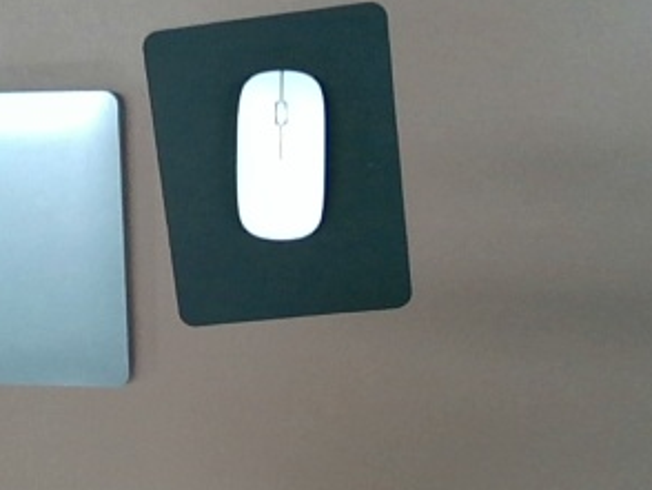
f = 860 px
- pixel column 165, row 16 observed depth (inches): 22.4
- camera-to-pixel column 169, row 378 distance (inches): 24.4
- true distance pixel column 642, row 349 to pixel column 52, row 380 (inches): 16.4
- depth to pixel column 437, row 298 (inches): 24.2
- d(pixel column 437, row 298, pixel column 169, row 378) (inches): 7.9
- pixel column 300, row 242 distance to camera (inches): 23.8
- depth to pixel column 642, row 349 (inches): 24.7
